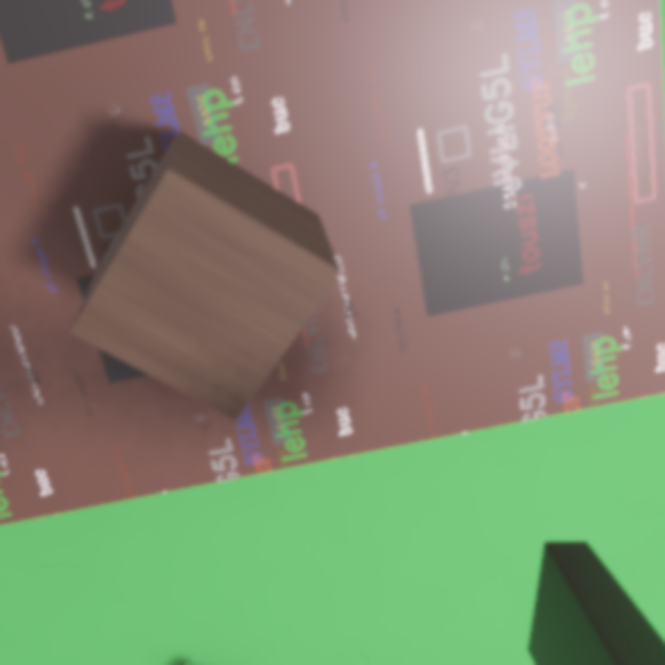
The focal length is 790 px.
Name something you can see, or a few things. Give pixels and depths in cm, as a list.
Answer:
- book (315,73): 15.9 cm
- block (209,279): 13.8 cm

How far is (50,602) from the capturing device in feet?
0.766

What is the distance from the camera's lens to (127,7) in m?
0.148

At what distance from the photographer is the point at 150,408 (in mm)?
187

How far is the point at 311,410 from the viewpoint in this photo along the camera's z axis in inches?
7.57

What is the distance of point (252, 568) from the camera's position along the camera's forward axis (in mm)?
237

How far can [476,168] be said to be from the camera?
0.564ft
